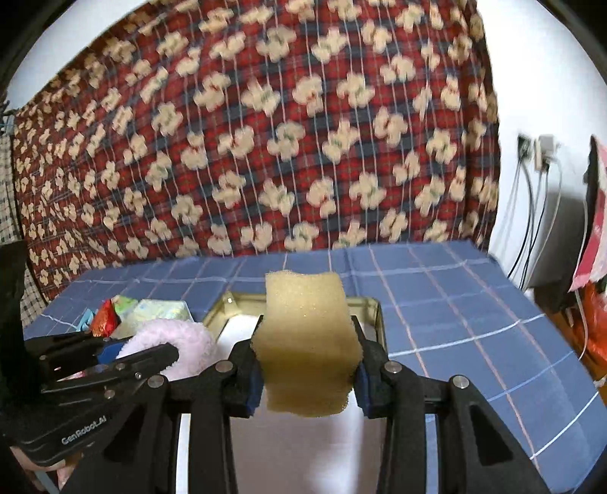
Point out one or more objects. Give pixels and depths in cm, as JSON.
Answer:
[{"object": "tray", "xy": [374, 315], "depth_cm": 25.9}, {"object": "yellow sponge block", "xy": [305, 342], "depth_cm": 8.2}, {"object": "pink scrunchie", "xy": [172, 339], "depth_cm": 13.9}]

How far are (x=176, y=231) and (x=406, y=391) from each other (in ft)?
1.765

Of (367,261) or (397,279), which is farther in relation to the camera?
(367,261)

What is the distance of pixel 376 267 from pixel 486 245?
33.2 centimetres

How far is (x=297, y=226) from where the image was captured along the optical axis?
488mm

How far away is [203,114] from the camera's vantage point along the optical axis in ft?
1.143

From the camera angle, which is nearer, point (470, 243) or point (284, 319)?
point (284, 319)

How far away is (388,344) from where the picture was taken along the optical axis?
0.255 m

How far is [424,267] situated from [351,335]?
1.226 ft

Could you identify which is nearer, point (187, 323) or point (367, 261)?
point (187, 323)

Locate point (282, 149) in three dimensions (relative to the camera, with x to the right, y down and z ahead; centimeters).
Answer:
(-4.4, -21.1, 40.4)

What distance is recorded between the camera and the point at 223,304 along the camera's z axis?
0.907ft

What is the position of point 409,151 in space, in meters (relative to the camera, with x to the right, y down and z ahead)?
(0.207, -0.221, 0.395)

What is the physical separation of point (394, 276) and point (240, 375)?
0.359 m

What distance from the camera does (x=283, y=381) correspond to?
0.286ft

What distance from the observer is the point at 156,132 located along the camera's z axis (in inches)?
13.77

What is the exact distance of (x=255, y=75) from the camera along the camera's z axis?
1.053 feet

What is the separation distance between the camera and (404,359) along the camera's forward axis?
23.1cm
